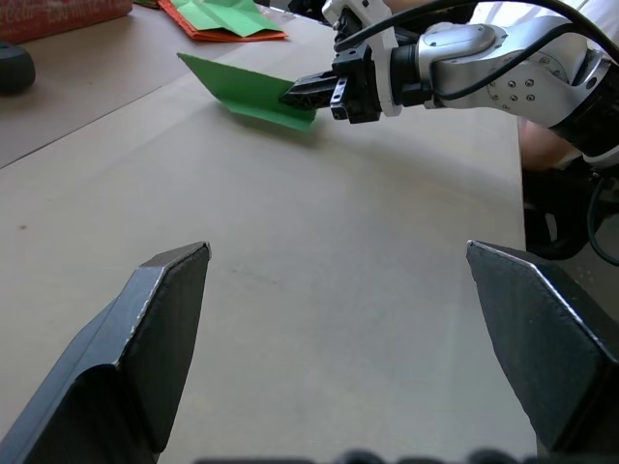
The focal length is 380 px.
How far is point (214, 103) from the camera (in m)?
0.40
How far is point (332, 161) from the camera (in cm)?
35.4
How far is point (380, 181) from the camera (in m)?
0.34
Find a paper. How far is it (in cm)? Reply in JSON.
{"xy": [248, 92], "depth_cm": 37.3}
